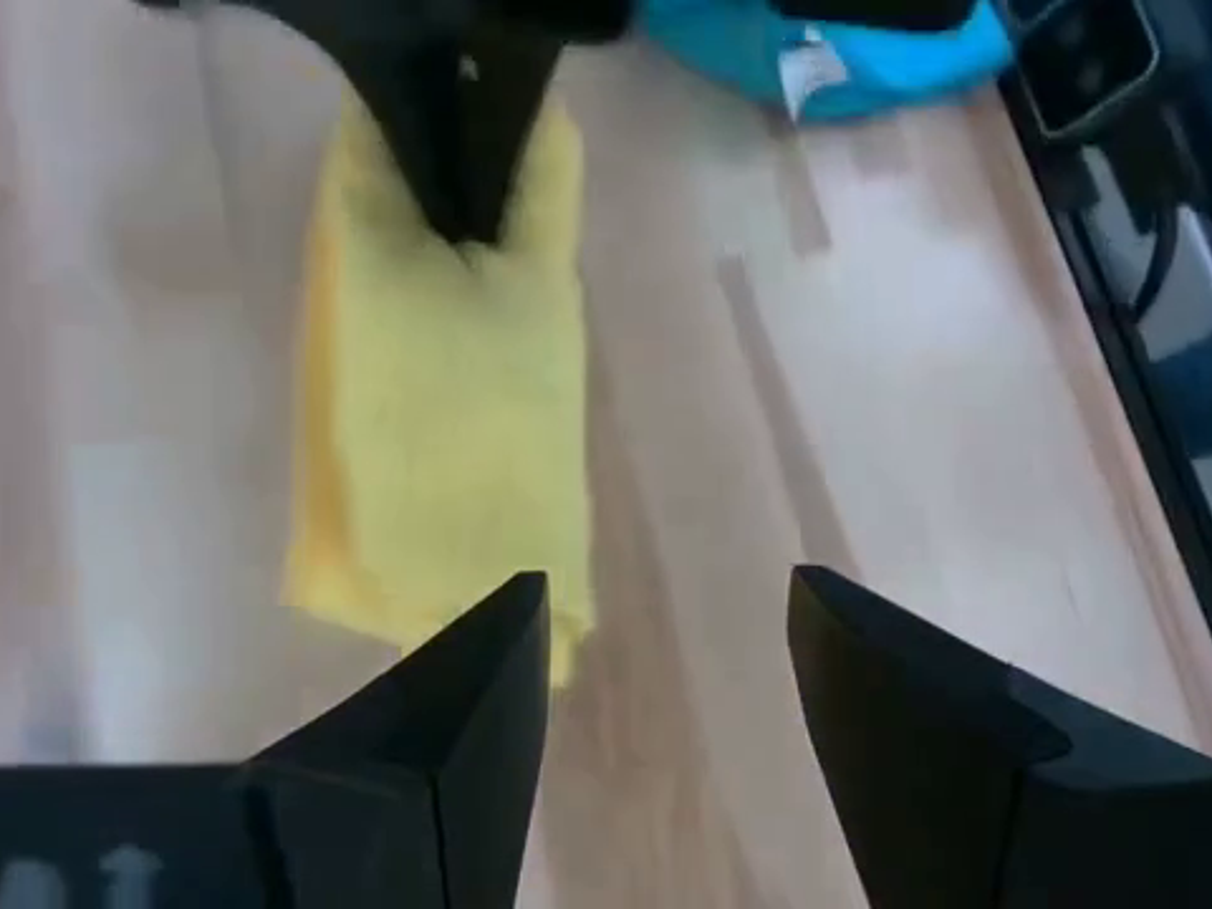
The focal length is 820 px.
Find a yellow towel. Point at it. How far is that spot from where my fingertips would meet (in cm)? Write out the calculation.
Where the fingertips would meet: at (666, 605), depth ≈ 11.0 cm
Yellow towel: at (440, 488), depth ≈ 19.0 cm
Ahead = object depth − fingertip depth = 19.0 − 11.0 = 8.0 cm
Right of the fingertips ≈ -4.5 cm
Down from the fingertips ≈ -1.3 cm
Total distance = √(ahead² + right² + down²) = √(8.0² + (-4.5)² + (-1.3)²) = 9.3 cm
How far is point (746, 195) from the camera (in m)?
0.261
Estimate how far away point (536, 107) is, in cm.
17.8
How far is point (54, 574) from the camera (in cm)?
17.4
